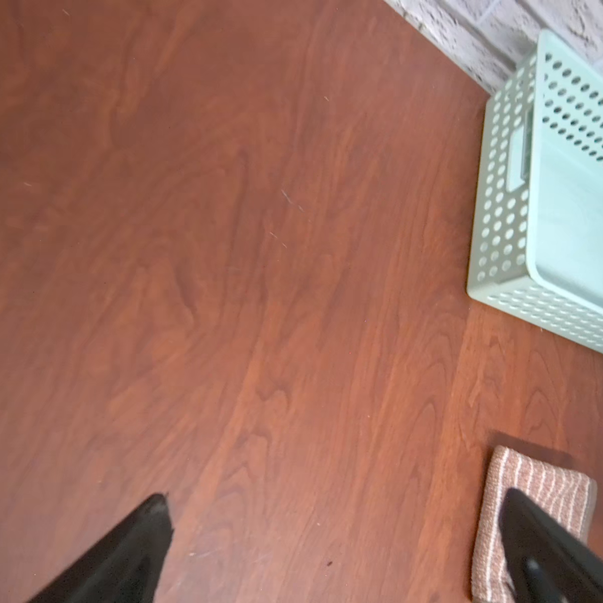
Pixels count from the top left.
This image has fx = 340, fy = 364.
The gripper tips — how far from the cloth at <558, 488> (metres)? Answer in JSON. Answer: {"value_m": 0.328}
